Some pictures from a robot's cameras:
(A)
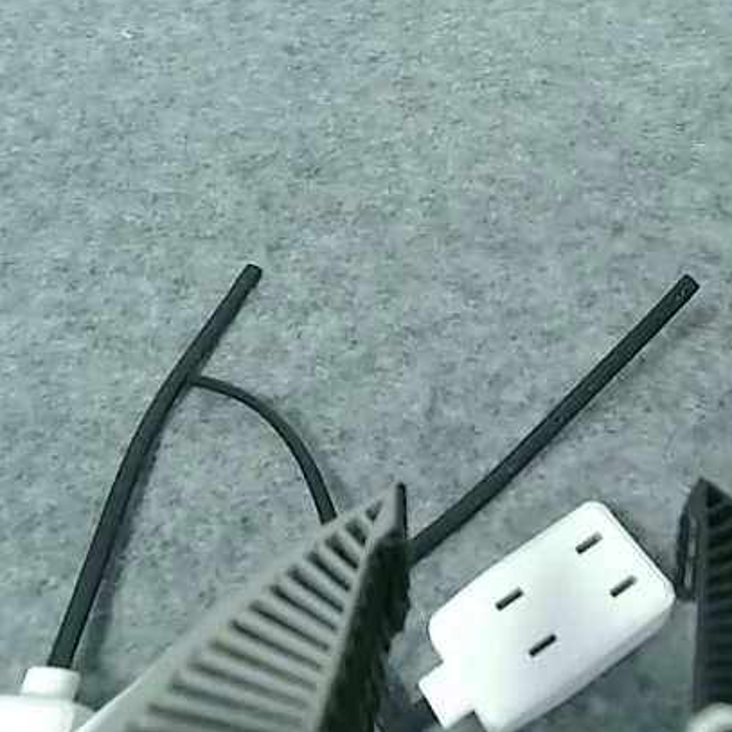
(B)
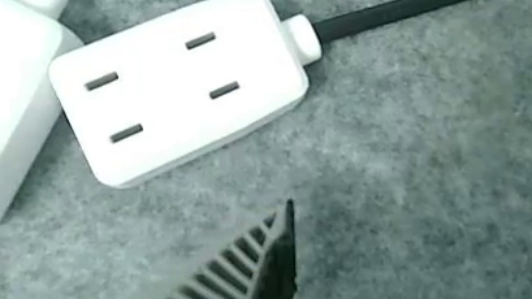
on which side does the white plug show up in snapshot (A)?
right

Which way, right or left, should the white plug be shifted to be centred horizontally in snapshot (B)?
right

